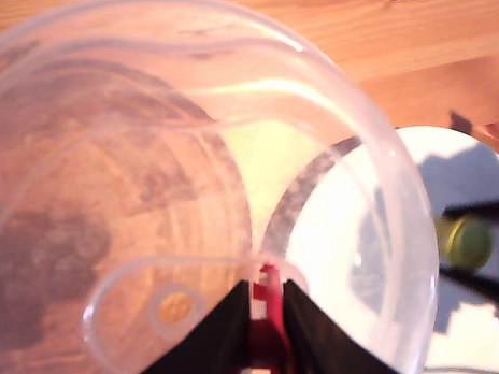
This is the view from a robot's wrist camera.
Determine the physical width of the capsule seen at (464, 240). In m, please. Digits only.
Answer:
0.029
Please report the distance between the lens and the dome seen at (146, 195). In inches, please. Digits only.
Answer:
10.4
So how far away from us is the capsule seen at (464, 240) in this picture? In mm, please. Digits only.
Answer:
256
